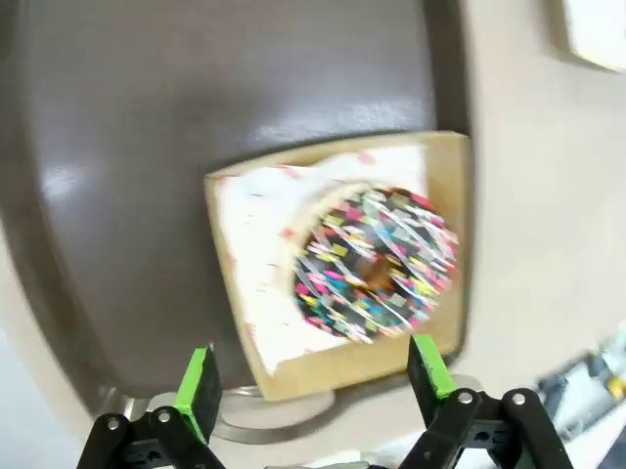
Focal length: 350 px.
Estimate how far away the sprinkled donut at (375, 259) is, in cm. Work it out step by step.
Actual span ≈ 8.7 cm
Edge pixels: (353, 339), (396, 188)
Span in the image = √((396 - 353)² + (339 - 188)²) = 157 px
Depth = focal length × actual span / span in the image = 350 × 8.7 / 157 = 19.4 cm
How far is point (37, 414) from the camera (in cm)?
22.3
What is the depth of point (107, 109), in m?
0.170
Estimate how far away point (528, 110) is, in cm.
21.2
